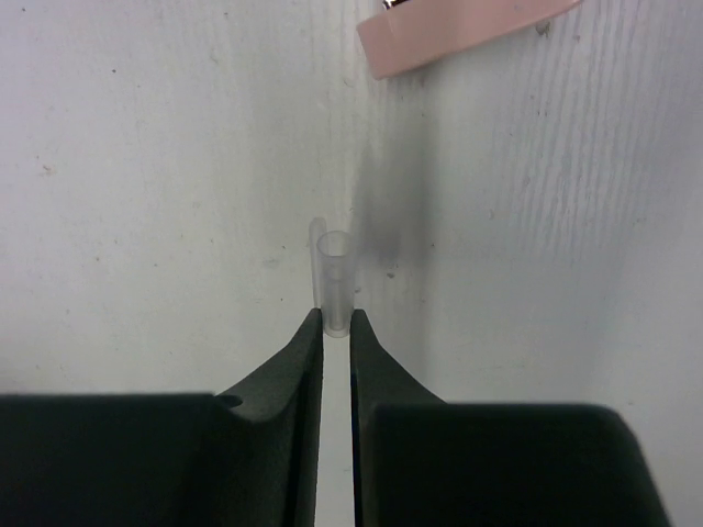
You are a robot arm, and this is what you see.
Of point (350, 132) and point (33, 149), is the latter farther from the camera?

yes

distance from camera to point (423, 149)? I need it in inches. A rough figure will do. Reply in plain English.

The camera is 6 inches from point (423, 149).

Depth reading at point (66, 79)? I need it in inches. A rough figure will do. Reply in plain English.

Roughly 6 inches.

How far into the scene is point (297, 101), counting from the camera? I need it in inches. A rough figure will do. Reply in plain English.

Somewhere near 6 inches.

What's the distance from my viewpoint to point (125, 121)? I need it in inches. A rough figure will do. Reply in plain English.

It's roughly 6 inches from the lens.

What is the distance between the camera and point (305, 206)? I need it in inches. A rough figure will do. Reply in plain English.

Around 6 inches.

